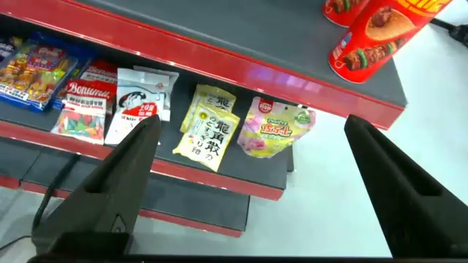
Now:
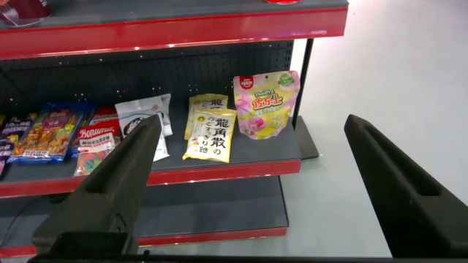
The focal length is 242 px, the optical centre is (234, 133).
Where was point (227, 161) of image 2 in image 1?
[215, 169]
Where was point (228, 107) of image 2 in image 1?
[233, 111]
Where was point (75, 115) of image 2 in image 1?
[68, 59]
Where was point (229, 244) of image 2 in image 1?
[184, 229]
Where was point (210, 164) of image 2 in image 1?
[198, 166]
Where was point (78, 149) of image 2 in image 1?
[63, 102]
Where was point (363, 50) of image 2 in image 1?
hidden
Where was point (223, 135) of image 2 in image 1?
[220, 141]
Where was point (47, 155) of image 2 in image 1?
[25, 98]
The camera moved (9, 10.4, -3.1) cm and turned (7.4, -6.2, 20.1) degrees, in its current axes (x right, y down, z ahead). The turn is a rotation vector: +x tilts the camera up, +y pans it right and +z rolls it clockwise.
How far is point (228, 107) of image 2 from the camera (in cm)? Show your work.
Match in image 1: (233, 111)
Lens distortion: small
Corrected for the turn = (233, 111) rotated by (-7.4, 6.2, -20.1) degrees = (257, 139)
Disparity in y = 139 - 107 = 32 px
Pixels from centre = 139 - 133 = 6 px
Depth = (focal length * move down - pixels from centre * move ahead) / disparity = (242 * 10.4 - 6 * (-3.1)) / 32 = (2516.8 - (-18.6)) / 32 = 2535.4 / 32 = 79.2 cm
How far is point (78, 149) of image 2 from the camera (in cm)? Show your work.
Match in image 1: (63, 102)
Lens distortion: small
Corrected for the turn = (63, 102) rotated by (-7.4, 6.2, -20.1) degrees = (103, 186)
Disparity in y = 186 - 149 = 37 px
Pixels from centre = 186 - 133 = 53 px
Depth = (focal length * move down - pixels from centre * move ahead) / disparity = (242 * 10.4 - 53 * (-3.1)) / 37 = (2516.8 - (-164.3)) / 37 = 2681.1 / 37 = 72.5 cm
